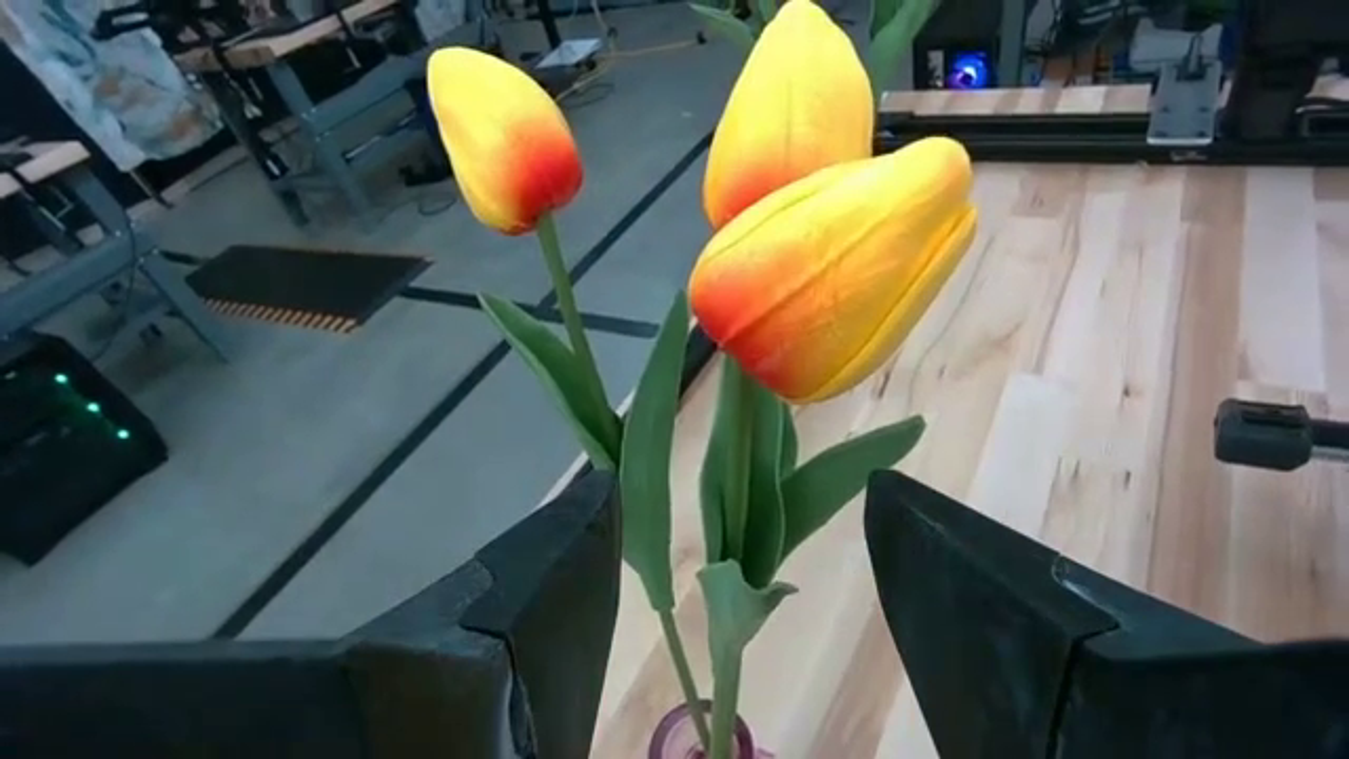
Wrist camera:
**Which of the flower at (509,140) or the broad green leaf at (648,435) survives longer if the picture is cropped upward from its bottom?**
the flower

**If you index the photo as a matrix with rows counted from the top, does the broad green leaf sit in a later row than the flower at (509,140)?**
yes

